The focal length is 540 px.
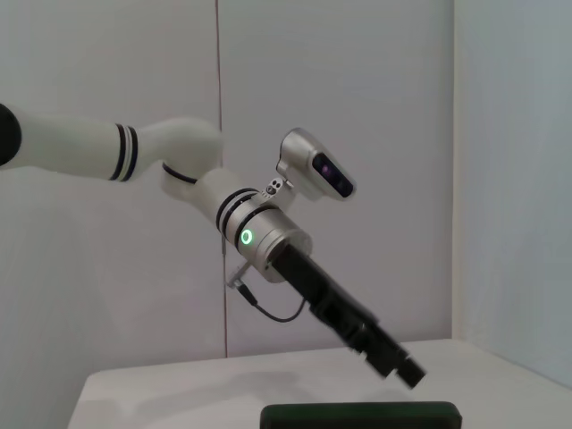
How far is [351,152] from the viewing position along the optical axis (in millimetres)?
914

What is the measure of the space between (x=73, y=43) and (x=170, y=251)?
0.326 metres

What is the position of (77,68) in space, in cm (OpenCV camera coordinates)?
(-30.7, -21.1, 78.1)

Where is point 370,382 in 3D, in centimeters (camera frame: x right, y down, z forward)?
(11.5, 24.4, 79.7)

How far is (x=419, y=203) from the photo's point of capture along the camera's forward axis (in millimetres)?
978

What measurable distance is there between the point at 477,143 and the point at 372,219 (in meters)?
0.222

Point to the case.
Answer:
[362,416]

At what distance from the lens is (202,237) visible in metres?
0.831

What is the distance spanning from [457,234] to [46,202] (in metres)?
0.687

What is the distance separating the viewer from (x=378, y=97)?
0.914 meters

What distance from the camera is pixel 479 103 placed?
0.925 meters

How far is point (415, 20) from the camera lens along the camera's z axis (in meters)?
0.894

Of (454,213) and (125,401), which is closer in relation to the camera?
(125,401)

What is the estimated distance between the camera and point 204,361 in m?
0.853

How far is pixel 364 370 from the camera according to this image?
0.836 m

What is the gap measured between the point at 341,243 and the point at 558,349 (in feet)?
1.188
